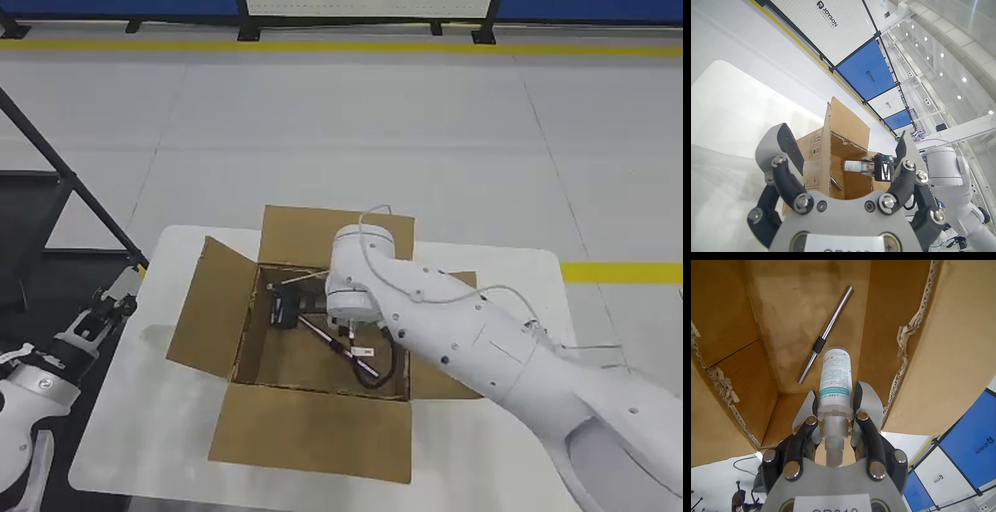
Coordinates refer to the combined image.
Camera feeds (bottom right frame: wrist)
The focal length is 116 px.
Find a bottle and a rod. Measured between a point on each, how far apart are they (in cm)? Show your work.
Bottle: at (835, 379), depth ≈ 11.5 cm
Rod: at (831, 324), depth ≈ 22.9 cm
Offset across the image ≈ 12.0 cm
Depth offset = 22.9 - 11.5 = 11.4 cm
Distance = √(offset across the image² + depth offset²) = √(12.0² + 11.4²) = 16.6 cm
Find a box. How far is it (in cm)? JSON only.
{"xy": [953, 331], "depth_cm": 11.6}
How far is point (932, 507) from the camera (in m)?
2.402
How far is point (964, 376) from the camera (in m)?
0.143
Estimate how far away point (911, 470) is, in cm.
310.1
